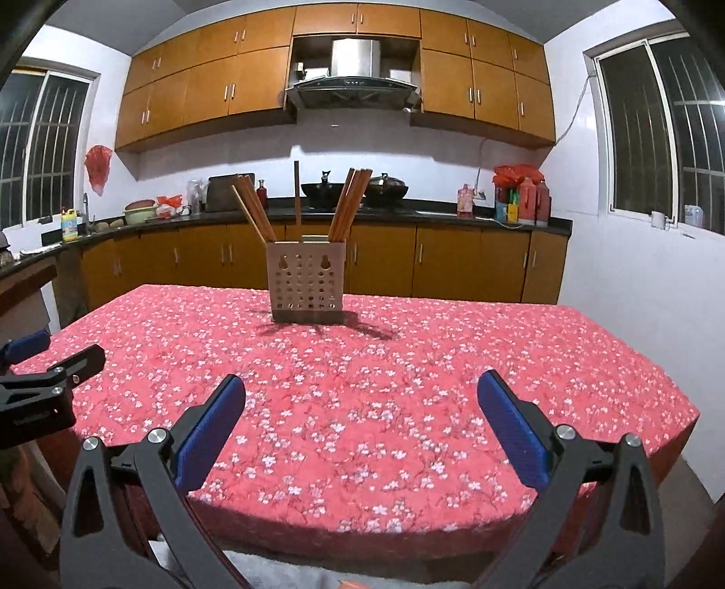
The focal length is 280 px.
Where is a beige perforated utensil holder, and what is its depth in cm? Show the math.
Position in the image: (306, 275)
Endpoints: (268, 280), (343, 280)
Size in the image = 343 - 268 = 75 px
Real size: about 12.5 cm
Depth = focal length * real size / size in the image = 280 * 12.5 / 75 = 46.7 cm
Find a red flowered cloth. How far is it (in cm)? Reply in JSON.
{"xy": [361, 448], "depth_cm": 22.7}
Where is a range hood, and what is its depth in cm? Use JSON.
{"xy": [356, 84], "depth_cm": 137.4}
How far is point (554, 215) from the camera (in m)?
1.708
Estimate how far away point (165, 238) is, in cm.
149.3
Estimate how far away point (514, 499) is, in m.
0.158
